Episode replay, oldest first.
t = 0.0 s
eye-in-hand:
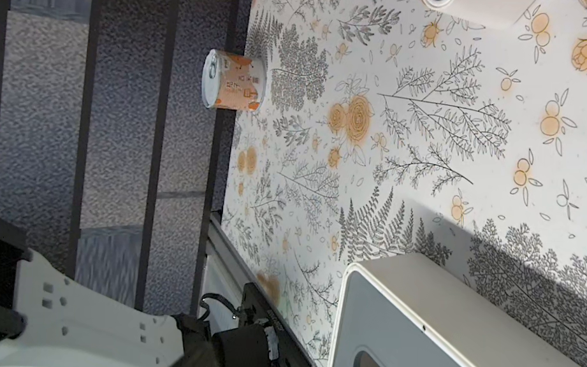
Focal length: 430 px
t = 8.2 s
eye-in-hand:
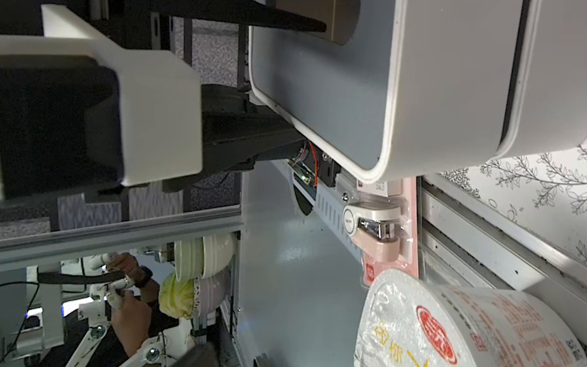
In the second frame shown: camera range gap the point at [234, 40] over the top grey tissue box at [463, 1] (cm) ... 67.1
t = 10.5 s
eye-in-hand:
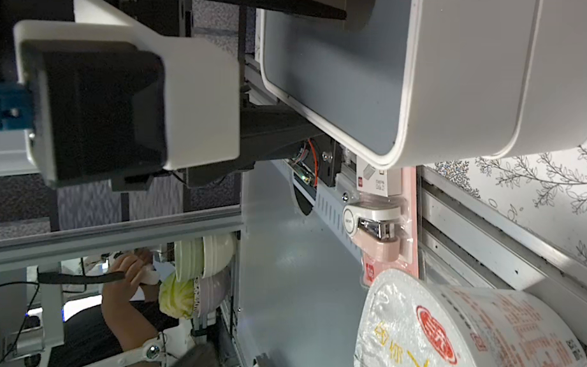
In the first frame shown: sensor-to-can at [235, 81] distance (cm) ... 61.3
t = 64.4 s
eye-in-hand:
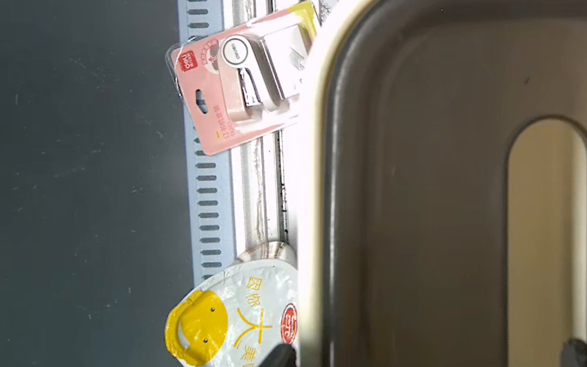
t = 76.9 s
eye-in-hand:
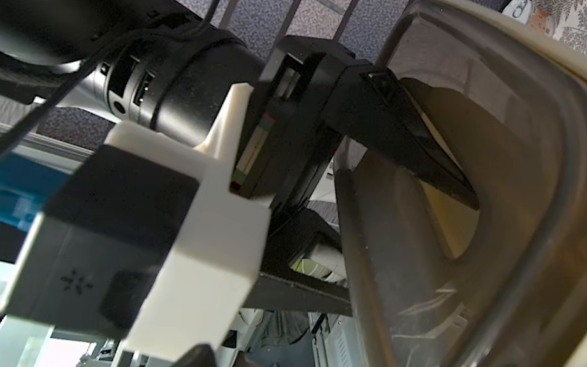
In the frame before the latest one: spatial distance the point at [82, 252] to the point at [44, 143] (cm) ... 10.0
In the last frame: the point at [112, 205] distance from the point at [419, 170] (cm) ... 10.0
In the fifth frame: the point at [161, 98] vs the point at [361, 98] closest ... point at [361, 98]
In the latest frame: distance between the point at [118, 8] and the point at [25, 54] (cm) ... 3.6
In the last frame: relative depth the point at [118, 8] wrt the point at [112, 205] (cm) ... 7.4
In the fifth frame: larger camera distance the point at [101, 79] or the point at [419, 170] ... point at [101, 79]
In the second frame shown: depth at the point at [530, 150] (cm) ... 17.9
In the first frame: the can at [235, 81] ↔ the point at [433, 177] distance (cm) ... 36.7
